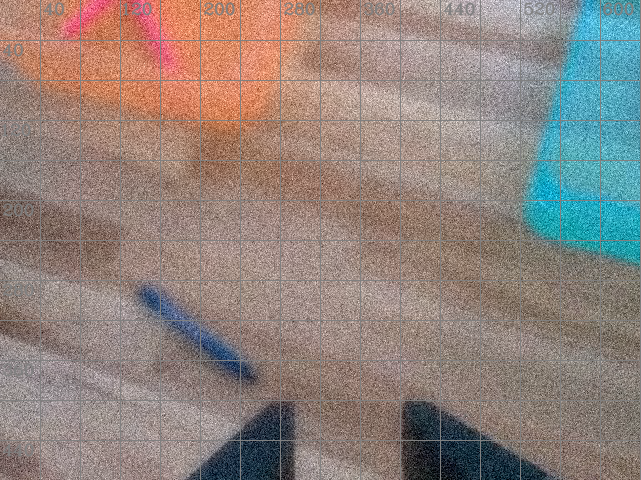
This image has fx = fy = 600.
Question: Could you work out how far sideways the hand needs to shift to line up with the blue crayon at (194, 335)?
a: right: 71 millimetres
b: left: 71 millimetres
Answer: b

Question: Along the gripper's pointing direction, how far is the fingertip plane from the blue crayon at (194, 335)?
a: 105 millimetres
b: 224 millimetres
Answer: b

